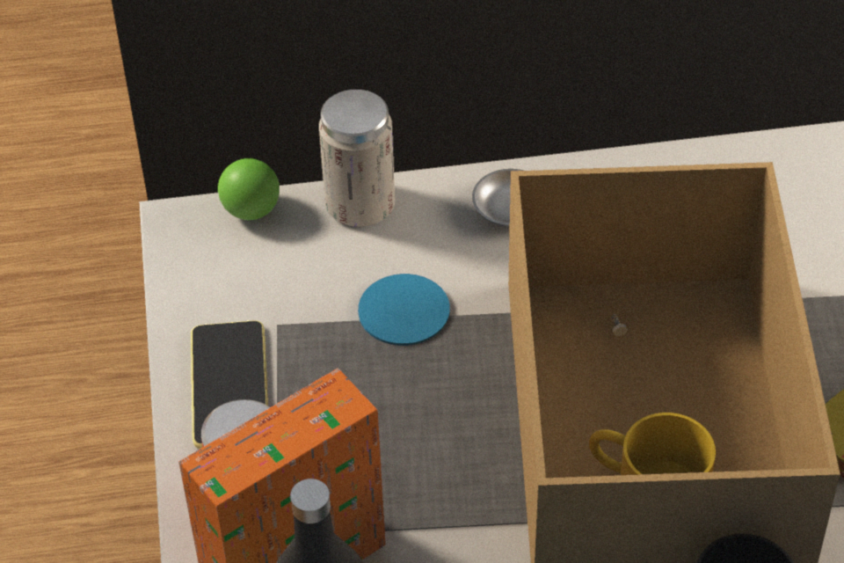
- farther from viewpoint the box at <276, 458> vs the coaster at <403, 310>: coaster
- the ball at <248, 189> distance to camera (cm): 203
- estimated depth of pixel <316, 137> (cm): 240
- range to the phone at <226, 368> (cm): 193
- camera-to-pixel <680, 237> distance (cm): 196
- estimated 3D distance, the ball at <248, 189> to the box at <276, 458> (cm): 50
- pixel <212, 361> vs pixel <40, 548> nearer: pixel <212, 361>
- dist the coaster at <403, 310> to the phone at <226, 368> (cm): 20
